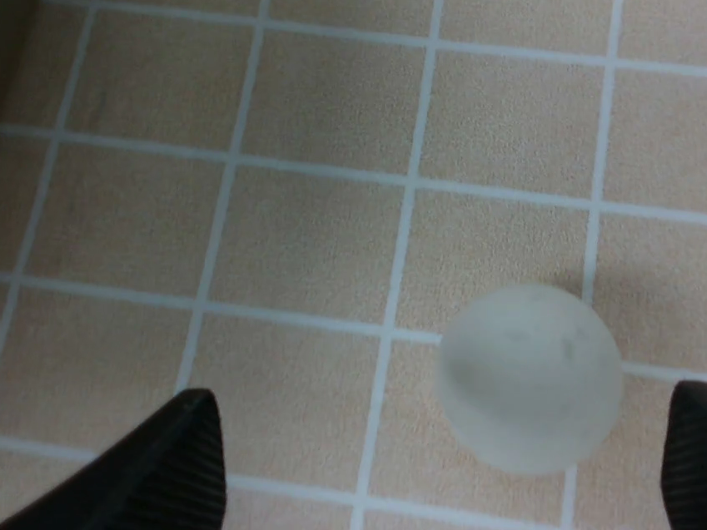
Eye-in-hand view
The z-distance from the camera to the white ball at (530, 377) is 0.15 m.
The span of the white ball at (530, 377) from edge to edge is 0.04 m.
